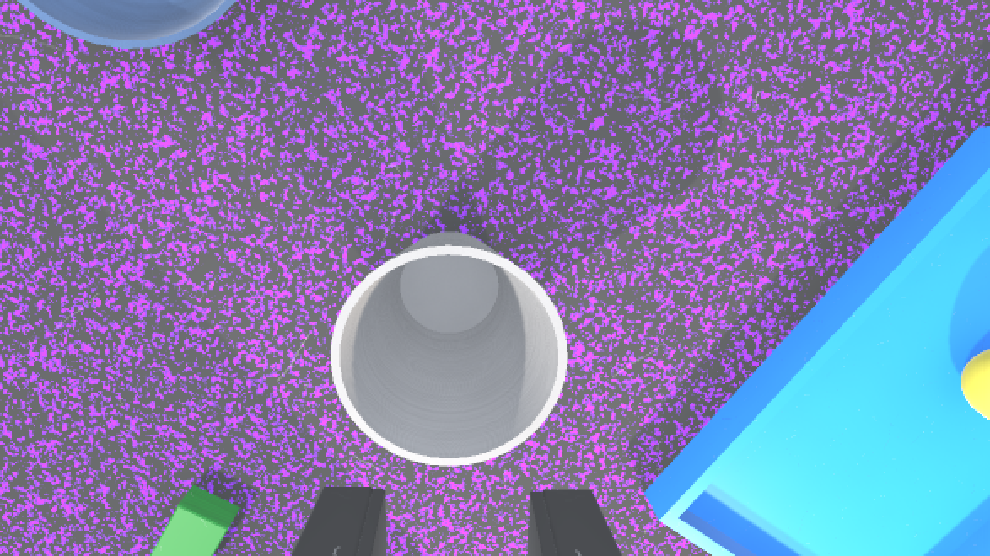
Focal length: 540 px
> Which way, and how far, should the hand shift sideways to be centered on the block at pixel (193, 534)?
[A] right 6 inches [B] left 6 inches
[B]
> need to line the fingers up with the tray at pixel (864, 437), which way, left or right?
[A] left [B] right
[B]
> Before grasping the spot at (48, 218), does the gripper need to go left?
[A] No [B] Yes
[B]
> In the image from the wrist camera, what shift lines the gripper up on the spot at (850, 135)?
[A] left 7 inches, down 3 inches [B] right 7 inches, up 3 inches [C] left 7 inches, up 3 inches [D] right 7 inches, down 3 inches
[B]
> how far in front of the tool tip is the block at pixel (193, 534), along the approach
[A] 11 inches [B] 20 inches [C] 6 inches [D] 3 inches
[C]
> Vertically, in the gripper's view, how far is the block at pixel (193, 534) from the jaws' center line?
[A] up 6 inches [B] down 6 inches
[B]
